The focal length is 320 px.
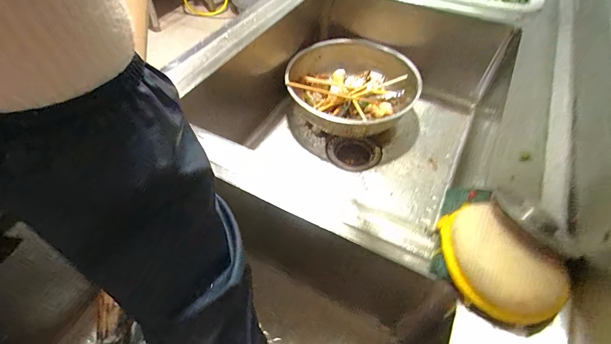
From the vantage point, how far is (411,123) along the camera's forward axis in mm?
687

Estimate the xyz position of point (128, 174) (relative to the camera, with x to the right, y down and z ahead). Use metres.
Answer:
(-0.101, 0.001, 0.184)

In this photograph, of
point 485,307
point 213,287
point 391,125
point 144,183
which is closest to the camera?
point 144,183

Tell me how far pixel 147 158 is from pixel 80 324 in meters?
0.37

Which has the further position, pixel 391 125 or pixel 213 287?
pixel 391 125

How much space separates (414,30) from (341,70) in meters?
0.20

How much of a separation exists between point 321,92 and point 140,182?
546 mm

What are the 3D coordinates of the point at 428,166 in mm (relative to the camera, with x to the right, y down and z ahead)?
(231, -11, 605)

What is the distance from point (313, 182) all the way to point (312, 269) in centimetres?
27.6

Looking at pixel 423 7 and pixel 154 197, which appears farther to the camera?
pixel 423 7

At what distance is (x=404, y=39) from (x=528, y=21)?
315mm

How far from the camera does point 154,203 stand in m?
0.20

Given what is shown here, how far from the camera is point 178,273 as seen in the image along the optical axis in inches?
8.72

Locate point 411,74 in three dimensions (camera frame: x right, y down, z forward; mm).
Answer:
(225, -207, 687)

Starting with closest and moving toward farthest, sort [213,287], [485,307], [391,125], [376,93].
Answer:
[213,287] → [485,307] → [391,125] → [376,93]

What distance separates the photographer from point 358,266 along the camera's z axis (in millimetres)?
379

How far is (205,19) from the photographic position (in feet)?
8.04

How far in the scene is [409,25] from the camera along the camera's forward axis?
2.523 ft

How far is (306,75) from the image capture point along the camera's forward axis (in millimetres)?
732

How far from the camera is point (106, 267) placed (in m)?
0.21

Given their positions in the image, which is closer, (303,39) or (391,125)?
(391,125)

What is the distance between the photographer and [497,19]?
62.0 centimetres

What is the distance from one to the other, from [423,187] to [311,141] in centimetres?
23.1
